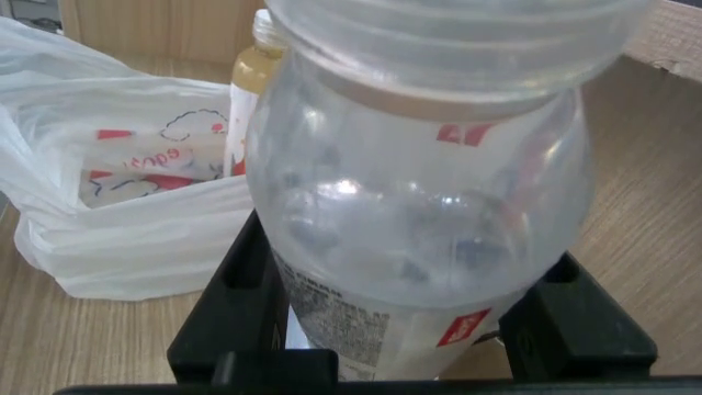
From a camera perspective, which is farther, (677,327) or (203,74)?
(203,74)

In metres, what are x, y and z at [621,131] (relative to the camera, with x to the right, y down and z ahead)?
(0.259, -0.062, 0.339)

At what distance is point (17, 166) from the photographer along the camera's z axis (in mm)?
207

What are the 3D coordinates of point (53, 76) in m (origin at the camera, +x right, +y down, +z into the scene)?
(-0.217, -0.088, 0.261)

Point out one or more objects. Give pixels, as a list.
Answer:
- water bottle (422, 219)

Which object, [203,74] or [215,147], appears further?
[203,74]

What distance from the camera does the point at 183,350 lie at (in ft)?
0.231

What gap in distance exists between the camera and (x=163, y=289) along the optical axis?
269 mm

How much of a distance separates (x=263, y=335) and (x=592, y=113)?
0.405m

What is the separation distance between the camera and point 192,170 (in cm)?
37.8

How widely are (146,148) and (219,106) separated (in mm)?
80

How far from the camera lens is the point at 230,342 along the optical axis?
0.072 m

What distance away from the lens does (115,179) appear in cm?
35.0

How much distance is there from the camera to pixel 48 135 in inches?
11.03

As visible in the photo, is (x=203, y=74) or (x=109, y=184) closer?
(x=109, y=184)

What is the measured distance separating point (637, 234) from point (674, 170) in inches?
2.48

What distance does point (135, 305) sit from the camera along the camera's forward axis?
0.267 meters

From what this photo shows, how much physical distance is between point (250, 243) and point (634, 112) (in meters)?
0.383
